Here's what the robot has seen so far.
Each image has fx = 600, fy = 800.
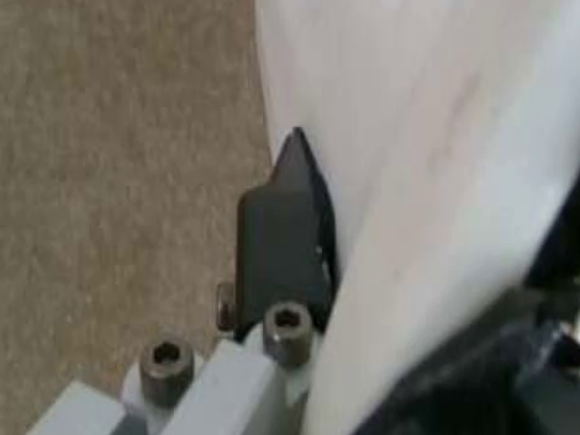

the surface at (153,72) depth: 42 cm.
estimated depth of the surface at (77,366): 36 cm.
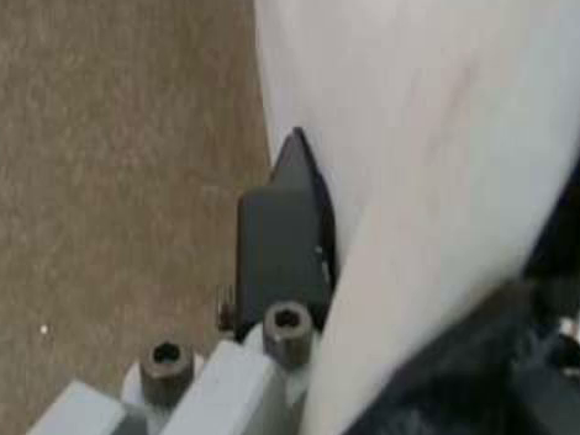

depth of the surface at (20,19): 47 cm.
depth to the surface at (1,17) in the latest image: 46 cm.
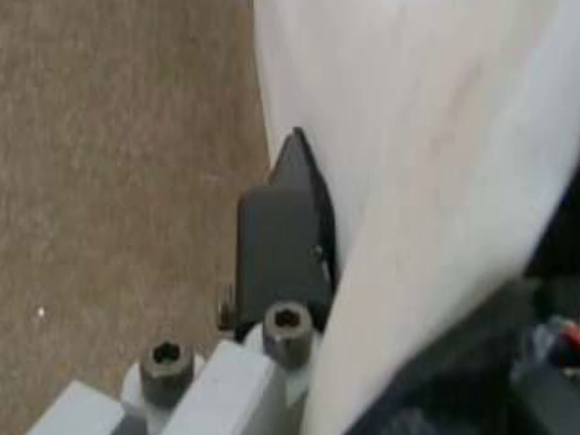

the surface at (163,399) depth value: 9 cm.
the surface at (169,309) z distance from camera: 50 cm.
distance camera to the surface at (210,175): 55 cm.
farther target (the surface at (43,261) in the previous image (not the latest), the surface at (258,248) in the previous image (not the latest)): The surface at (43,261) in the previous image (not the latest).
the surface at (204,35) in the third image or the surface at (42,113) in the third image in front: The surface at (42,113) in the third image.
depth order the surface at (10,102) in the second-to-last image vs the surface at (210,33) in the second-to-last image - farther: The surface at (210,33) in the second-to-last image.
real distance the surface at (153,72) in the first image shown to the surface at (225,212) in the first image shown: 9 cm.
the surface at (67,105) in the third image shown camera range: 48 cm.
